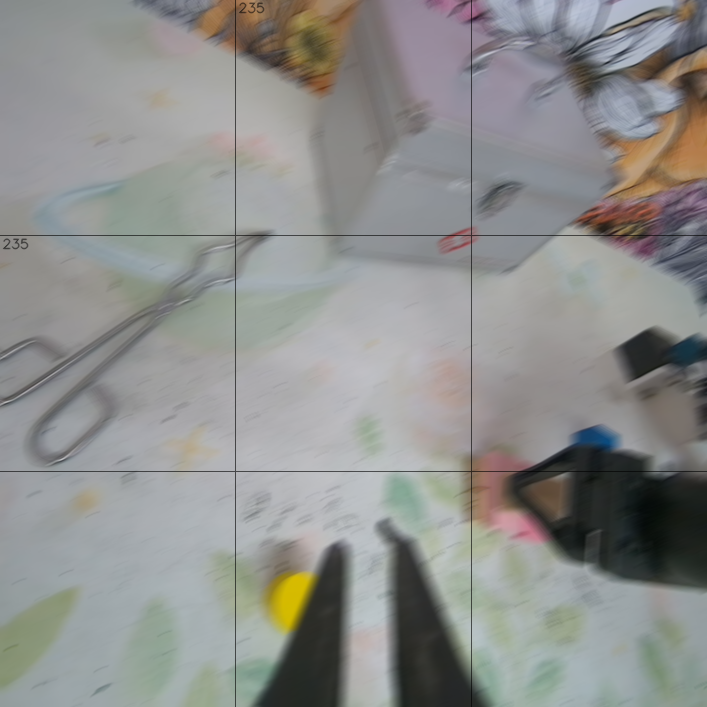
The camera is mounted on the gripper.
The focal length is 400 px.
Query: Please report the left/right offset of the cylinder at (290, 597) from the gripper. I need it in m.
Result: 0.049 m left
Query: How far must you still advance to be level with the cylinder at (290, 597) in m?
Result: 0.092 m
